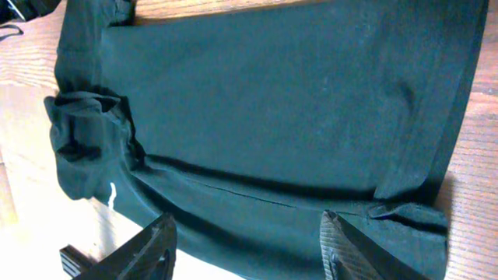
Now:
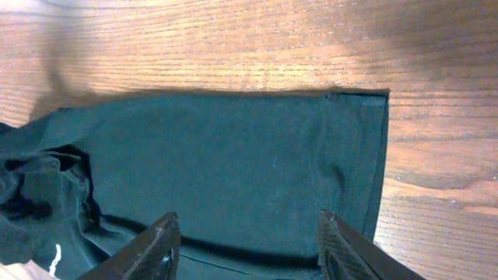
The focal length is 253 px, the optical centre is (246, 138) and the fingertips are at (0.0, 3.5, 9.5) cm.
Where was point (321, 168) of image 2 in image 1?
[384, 86]
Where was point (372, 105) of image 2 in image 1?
out of view
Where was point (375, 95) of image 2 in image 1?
out of view
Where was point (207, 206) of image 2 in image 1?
[249, 139]
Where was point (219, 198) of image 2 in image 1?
[262, 130]
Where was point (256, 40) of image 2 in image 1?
out of view
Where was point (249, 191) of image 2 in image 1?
[294, 121]
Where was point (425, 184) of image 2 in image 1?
out of view
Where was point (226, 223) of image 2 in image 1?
[269, 156]
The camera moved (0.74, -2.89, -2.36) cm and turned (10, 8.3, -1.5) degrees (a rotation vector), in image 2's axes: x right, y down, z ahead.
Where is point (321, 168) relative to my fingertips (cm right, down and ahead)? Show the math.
In image 1: (384, 86)
Lens distortion: small
With the camera's turn undone = (384, 86) rotated by (-10, -8.3, 1.5) degrees = (338, 136)
Shift in y = 136 - 168 = -32 px
Pixels from centre = 136 - 138 = -2 px
Depth = (focal length * move down - pixels from centre * move ahead) / shift = (253 * (-2.89) - (-2) * (-2.36)) / (-32) = (-731.17 - 4.72) / (-32) = -735.89 / (-32) = 23.0 cm
Right of the camera = (x - centre x) * depth / focal length = (321 - 246) * 23.0 / 253 = 6.8 cm
Down from the camera = (y - centre y) * depth / focal length = (168 - 138) * 23.0 / 253 = 2.7 cm
From the fingertips = (right, down, depth) - fingertips = (6.8, 2.7, 23.0) - (0.0, 3.5, 9.5) = (6.8, -0.8, 13.5) cm
Would closing now pinch that exact spot? no
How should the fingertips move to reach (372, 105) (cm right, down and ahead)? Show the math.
In image 1: out of view, so can't triangulate
Depth by eye ≈ 21.1 cm
Right of the camera = (x - centre x) * depth / focal length = (372 - 246) * 21.1 / 253 = 10.5 cm
Down from the camera = (y - centre y) * depth / focal length = (105 - 138) * 21.1 / 253 = -2.8 cm
From the fingertips = (right, down, depth) - fingertips = (10.5, -2.8, 21.1) - (0.0, 3.5, 9.5) = (10.5, -6.3, 11.6) cm
Would closing now pinch that exact spot? no
